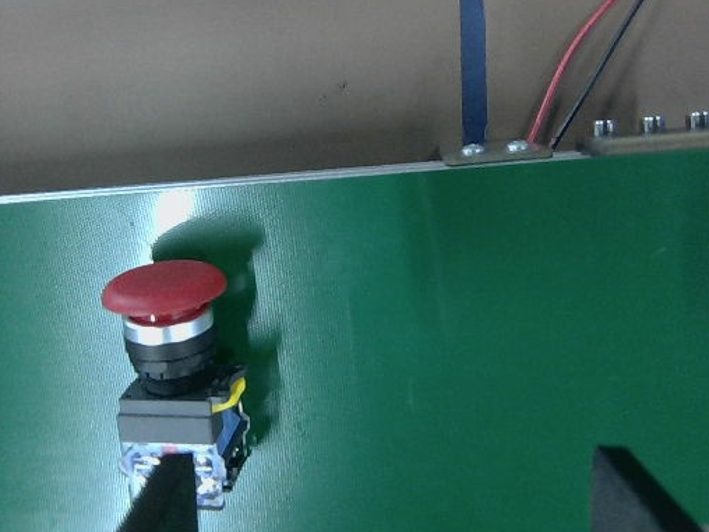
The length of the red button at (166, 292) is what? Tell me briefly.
close to 4.0cm
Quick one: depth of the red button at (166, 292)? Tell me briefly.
The depth is 20.7cm.
